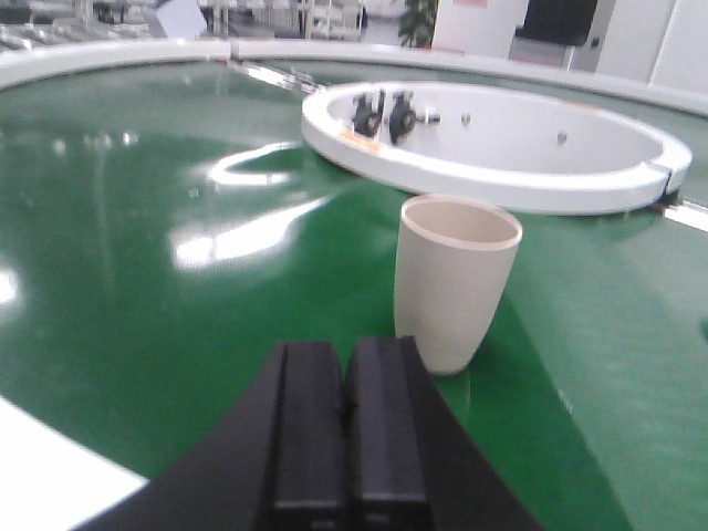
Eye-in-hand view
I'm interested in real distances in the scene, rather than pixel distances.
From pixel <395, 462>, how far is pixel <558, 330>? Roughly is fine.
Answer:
0.38 m
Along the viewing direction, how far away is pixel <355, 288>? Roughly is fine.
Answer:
0.46 m
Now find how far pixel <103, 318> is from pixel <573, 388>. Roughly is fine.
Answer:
0.33 m
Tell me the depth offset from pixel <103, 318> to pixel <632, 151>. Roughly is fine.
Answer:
0.55 m
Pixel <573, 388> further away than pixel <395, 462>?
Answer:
Yes
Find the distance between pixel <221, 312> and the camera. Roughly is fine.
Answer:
0.41 m
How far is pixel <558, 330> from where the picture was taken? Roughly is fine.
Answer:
0.43 m
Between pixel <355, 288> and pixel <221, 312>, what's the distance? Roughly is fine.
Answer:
0.11 m
